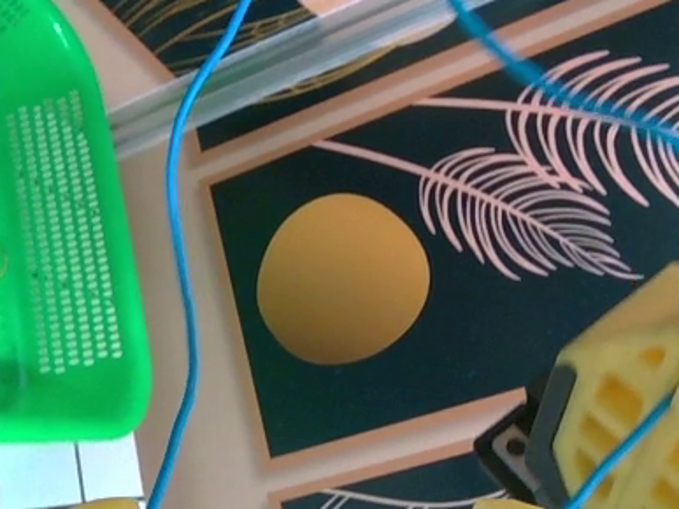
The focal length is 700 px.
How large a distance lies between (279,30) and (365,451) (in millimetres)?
449

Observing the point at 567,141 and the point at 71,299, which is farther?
the point at 567,141

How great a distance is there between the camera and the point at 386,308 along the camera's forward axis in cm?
68.8

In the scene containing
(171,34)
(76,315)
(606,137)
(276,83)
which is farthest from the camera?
(276,83)

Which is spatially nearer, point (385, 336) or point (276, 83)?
point (385, 336)

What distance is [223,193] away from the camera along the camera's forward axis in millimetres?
773

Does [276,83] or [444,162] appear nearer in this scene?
[444,162]

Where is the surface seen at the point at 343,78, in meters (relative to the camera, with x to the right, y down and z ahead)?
(0.003, -0.193, 0.769)

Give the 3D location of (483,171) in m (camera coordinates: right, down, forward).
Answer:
(0.141, -0.082, 0.697)

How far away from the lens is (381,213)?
2.350 feet

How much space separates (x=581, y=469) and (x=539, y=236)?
53.1 centimetres

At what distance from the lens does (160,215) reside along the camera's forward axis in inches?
30.83

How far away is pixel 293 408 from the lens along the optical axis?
2.253 feet

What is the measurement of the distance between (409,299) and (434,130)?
0.580 ft

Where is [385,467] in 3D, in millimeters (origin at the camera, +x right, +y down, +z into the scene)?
(42, 200, 648)

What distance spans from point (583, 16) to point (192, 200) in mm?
449

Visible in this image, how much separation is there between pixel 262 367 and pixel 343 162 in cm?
23.2

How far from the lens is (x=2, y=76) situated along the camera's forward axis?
23.37 inches

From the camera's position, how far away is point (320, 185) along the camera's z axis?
0.74m

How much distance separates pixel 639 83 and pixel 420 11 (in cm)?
23.0

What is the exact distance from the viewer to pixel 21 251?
55.9cm

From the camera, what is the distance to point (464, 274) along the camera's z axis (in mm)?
675

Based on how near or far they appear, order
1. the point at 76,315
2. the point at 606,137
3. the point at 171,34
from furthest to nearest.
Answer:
the point at 171,34 → the point at 606,137 → the point at 76,315
